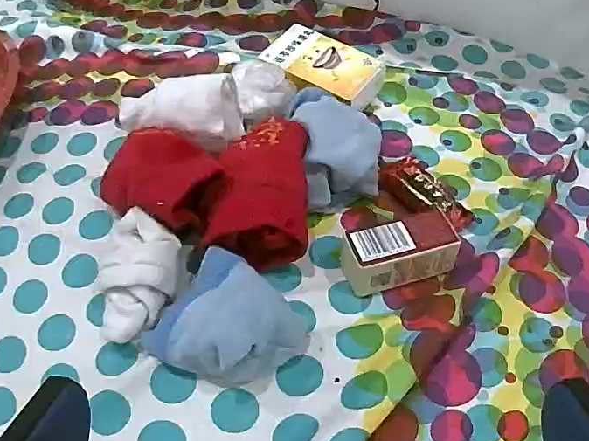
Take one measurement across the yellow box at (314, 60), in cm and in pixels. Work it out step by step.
Physical size ≈ 9.0 cm
Edge pixels: (274, 42), (378, 90)
Size in pixels = √((378 - 274)² + (90 - 42)²) = 115 px
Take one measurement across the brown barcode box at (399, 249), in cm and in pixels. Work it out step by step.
Physical size ≈ 3.6 cm
Edge pixels: (392, 221), (409, 282)
Size in pixels = √((409 - 392)² + (282 - 221)²) = 63 px
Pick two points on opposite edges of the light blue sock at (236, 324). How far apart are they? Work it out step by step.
Physical size ≈ 5.9 cm
Edge pixels: (198, 374), (269, 283)
Size in pixels = √((269 - 198)² + (374 - 283)²) = 115 px
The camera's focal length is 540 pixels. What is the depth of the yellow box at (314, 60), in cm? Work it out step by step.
Distance = focal length × physical size / size in pixels = 540 × 9.0 / 115 = 42.3 cm
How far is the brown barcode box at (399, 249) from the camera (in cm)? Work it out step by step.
Distance = focal length × physical size / size in pixels = 540 × 3.6 / 63 = 30.9 cm
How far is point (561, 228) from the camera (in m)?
0.342
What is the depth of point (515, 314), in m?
0.298
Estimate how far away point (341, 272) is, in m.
0.316
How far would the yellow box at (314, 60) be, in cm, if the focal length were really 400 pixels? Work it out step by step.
Distance = focal length × physical size / size in pixels = 400 × 9.0 / 115 = 31.3 cm
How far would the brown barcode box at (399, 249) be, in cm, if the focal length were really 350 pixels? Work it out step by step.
Distance = focal length × physical size / size in pixels = 350 × 3.6 / 63 = 20.0 cm
